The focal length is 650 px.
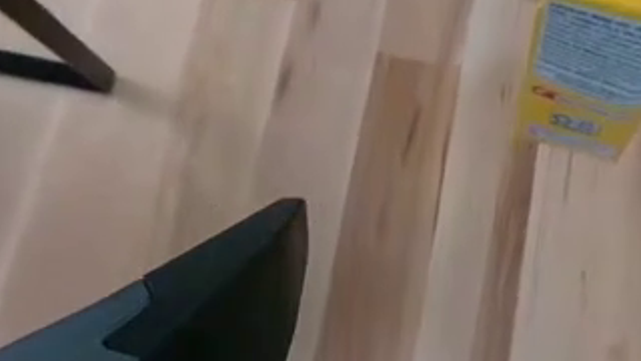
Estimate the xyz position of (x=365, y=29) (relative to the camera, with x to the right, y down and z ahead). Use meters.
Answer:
(0.023, -0.076, 0.323)

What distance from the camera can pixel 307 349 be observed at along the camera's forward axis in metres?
0.30

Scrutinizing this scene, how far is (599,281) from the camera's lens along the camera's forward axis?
0.999 ft

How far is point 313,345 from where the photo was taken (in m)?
0.30

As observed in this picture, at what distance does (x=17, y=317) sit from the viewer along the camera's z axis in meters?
0.31

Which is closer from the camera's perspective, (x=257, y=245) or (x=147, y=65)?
(x=257, y=245)

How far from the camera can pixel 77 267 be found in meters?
0.31

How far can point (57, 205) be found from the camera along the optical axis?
31.4 centimetres

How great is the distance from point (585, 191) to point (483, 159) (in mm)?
54

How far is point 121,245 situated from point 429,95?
0.16 m

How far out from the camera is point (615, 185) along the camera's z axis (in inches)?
12.22

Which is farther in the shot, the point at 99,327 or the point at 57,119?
the point at 57,119

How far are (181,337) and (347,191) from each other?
0.24 metres

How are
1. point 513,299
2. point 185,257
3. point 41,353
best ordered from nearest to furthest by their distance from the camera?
point 41,353 → point 185,257 → point 513,299

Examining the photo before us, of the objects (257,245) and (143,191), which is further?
(143,191)

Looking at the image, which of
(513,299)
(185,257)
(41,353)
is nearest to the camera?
(41,353)

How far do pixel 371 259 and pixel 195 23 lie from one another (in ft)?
0.47

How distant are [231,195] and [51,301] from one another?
87 millimetres

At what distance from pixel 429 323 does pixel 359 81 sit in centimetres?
12.0

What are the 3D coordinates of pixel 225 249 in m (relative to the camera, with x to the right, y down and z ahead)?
(-0.012, 0.009, 0.088)

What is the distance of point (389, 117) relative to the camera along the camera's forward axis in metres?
0.32

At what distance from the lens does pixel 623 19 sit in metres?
0.14

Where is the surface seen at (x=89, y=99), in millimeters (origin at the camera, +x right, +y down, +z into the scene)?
(-105, -39, 320)
